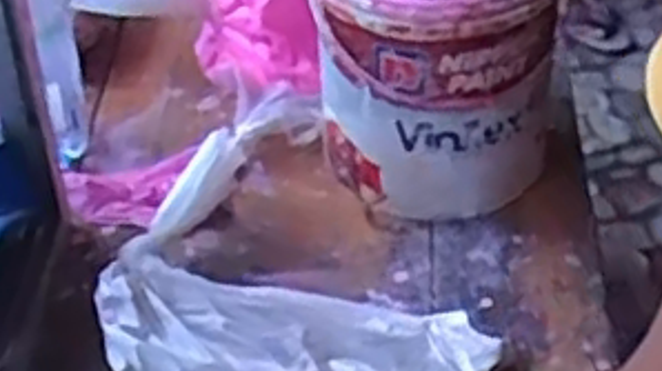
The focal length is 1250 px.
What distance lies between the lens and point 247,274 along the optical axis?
2.813 feet

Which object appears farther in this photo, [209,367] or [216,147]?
[216,147]

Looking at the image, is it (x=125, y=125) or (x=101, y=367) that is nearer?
(x=101, y=367)

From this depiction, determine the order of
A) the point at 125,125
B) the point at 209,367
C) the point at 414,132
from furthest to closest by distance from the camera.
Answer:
1. the point at 125,125
2. the point at 414,132
3. the point at 209,367

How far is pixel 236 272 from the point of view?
0.865 m

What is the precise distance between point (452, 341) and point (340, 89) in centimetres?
19.2

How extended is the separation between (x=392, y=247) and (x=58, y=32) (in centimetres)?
29.6

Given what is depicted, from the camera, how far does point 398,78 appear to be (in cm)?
84.8

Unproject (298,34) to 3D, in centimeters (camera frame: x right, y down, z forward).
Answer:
(-2.7, -12.7, 104.1)

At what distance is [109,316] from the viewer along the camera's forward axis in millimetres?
809

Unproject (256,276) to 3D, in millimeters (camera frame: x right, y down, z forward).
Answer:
(-51, 62, 858)

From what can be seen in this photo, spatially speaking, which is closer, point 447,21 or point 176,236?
point 447,21

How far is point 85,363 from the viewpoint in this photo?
32.62 inches

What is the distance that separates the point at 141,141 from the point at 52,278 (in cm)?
21.1

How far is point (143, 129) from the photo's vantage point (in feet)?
3.386

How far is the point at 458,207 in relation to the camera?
0.921 metres

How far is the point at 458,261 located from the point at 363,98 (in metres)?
0.136

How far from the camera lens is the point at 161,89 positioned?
42.41 inches

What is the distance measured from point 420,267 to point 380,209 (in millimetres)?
63

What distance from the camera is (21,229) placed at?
0.839 m

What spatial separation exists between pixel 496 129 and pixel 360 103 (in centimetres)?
9.9

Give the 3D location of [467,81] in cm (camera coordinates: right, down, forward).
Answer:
(9.2, -7.0, 84.5)

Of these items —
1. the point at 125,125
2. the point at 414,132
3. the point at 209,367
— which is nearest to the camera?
the point at 209,367
